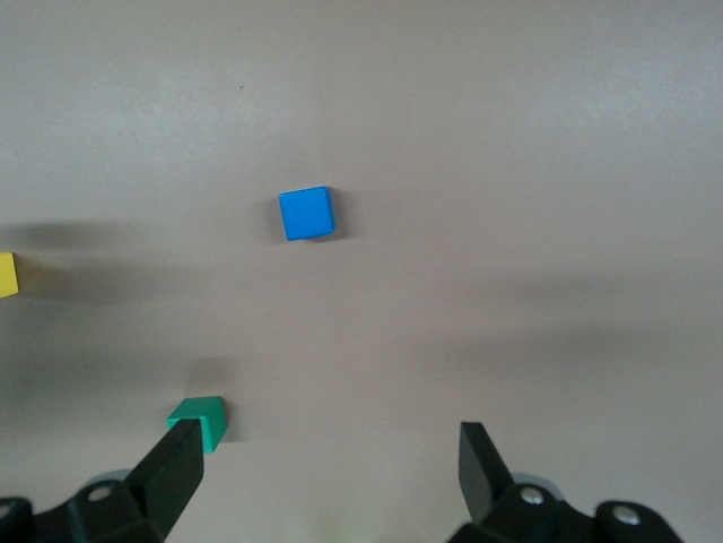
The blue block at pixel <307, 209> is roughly 0.053 m across.
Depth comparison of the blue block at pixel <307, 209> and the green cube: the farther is the green cube.
